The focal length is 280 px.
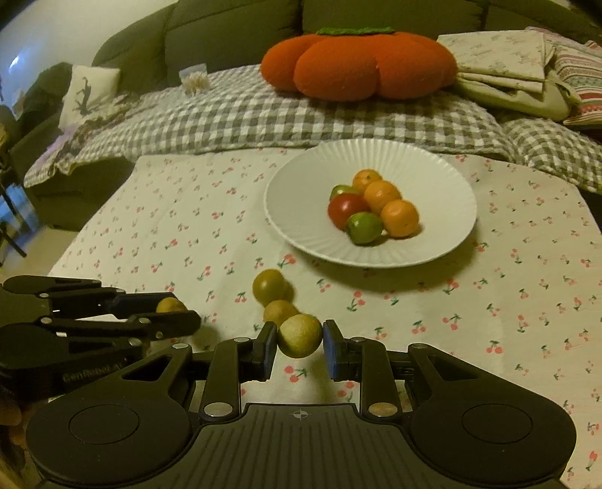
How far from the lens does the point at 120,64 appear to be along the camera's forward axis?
2.680 feet

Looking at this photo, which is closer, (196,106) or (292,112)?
(292,112)

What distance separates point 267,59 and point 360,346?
48.4 cm

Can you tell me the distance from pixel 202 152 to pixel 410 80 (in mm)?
366

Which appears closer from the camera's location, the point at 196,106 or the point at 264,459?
the point at 264,459

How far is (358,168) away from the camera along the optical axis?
0.32m

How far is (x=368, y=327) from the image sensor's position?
0.688 ft

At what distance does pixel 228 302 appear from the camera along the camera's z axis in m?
0.24

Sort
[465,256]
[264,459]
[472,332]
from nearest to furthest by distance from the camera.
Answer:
[264,459] → [472,332] → [465,256]

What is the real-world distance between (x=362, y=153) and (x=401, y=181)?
0.06m

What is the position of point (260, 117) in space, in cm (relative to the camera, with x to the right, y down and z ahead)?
(-6.8, -23.5, 41.5)

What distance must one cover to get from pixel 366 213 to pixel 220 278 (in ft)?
0.49

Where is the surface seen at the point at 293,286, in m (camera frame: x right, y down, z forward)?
(-0.007, 0.023, 0.246)

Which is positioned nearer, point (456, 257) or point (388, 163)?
point (456, 257)

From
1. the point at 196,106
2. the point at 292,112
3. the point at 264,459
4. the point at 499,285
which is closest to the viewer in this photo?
the point at 264,459

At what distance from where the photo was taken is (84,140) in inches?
25.26

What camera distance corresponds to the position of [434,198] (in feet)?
0.88

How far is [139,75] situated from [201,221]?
41.77 inches

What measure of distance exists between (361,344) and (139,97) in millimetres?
1180

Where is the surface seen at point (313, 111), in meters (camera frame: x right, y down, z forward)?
(0.018, -0.234, 0.398)

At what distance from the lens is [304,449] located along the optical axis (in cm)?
4.6

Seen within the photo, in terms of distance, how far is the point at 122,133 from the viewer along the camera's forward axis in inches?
21.05

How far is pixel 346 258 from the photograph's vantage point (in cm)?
20.8
